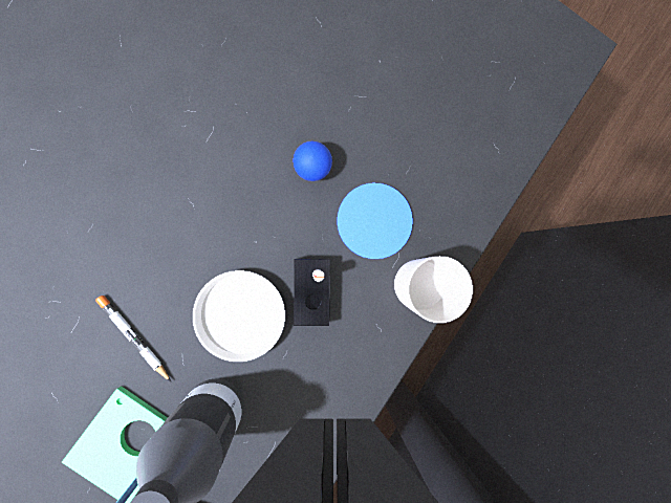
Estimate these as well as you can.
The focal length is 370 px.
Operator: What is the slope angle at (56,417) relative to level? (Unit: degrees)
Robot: 0 degrees
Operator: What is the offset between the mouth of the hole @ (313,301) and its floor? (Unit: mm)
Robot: 10 mm
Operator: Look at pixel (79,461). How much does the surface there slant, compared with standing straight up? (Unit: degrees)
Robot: 90 degrees
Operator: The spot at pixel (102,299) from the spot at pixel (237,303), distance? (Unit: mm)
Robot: 148 mm
